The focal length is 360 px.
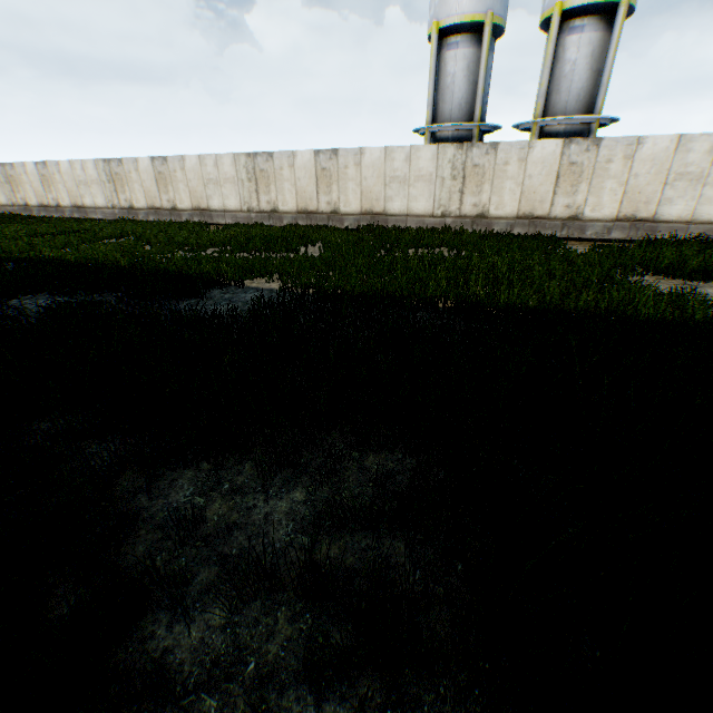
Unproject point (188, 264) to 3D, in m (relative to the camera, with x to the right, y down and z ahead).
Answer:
(-4.96, -2.72, 10.55)

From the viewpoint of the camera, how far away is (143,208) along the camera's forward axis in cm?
2317

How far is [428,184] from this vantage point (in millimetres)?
16406

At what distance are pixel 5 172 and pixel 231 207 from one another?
20.4m

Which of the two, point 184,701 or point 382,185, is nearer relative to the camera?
point 184,701

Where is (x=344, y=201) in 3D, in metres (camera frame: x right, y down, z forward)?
(-0.60, -7.91, 18.14)

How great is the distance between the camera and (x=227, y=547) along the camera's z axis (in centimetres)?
261

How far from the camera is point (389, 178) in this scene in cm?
1692

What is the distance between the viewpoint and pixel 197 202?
843 inches

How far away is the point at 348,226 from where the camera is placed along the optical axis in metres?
18.1

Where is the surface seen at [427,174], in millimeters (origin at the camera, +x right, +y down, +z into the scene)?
(3225, -8303, 16250)

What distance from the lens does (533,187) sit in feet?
49.2

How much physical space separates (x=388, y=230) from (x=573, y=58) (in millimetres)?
12895

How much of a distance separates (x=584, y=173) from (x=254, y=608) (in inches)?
699

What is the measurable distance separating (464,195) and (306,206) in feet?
26.5

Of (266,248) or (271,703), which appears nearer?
(271,703)

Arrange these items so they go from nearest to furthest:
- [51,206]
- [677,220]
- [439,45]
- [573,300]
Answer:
[573,300] → [677,220] → [439,45] → [51,206]

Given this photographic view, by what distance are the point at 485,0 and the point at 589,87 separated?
6694mm

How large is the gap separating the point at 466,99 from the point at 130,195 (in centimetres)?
2127

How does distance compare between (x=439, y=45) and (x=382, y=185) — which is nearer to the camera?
(x=382, y=185)

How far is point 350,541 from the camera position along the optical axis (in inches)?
104

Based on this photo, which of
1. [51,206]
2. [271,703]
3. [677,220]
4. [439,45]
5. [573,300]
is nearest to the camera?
[271,703]

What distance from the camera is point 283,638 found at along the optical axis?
2090 millimetres
